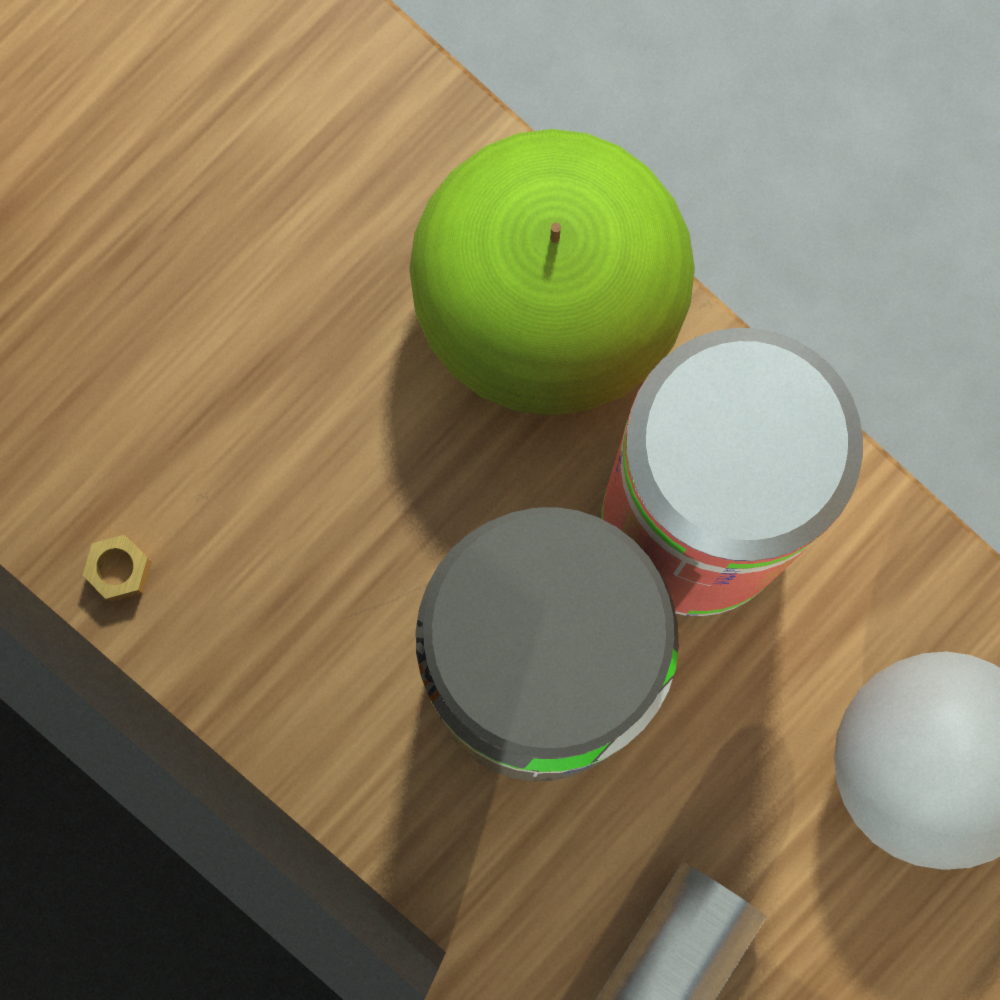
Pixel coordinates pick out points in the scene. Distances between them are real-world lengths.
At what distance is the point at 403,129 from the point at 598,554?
196mm

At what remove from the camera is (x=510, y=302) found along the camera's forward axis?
563 mm

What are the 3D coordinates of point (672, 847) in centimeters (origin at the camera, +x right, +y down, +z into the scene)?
(4.8, 9.6, 60.8)

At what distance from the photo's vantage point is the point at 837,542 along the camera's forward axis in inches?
24.45

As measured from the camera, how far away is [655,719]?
0.614 meters

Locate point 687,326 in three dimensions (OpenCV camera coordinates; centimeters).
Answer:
(5.4, -5.0, 63.0)

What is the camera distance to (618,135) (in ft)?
4.680

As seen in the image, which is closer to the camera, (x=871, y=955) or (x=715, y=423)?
(x=715, y=423)

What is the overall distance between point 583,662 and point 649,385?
0.209ft

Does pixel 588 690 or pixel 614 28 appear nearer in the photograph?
pixel 588 690

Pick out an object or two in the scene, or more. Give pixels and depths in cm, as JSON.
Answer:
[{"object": "ball", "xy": [925, 760], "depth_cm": 55.7}, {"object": "nut", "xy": [99, 558], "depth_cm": 61.3}]

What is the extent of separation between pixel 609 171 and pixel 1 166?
0.609 feet

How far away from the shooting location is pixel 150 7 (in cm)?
64.5

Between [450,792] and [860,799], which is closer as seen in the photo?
[860,799]

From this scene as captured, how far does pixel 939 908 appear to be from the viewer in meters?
0.606

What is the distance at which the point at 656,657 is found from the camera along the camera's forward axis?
0.489 meters

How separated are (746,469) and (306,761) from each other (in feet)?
0.599

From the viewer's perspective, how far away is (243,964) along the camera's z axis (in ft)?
1.970
